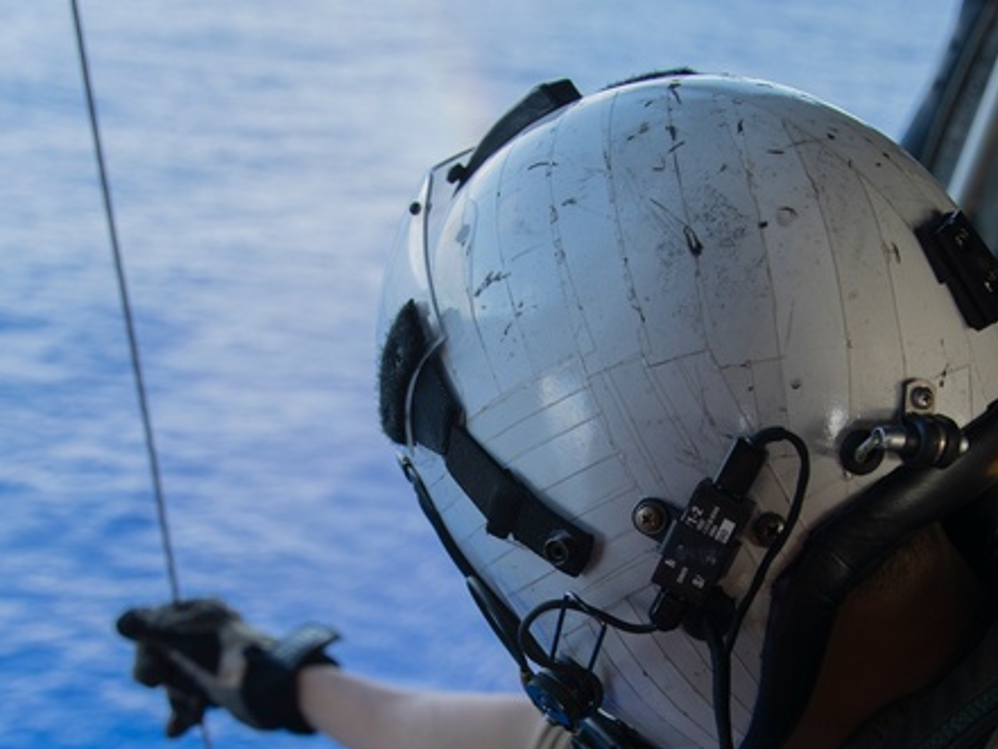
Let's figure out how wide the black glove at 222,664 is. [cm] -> I'd estimate 9.0 cm.
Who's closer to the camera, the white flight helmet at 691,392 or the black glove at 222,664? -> The white flight helmet, it seems.
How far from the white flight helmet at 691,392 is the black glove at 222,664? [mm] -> Just about 621 mm.
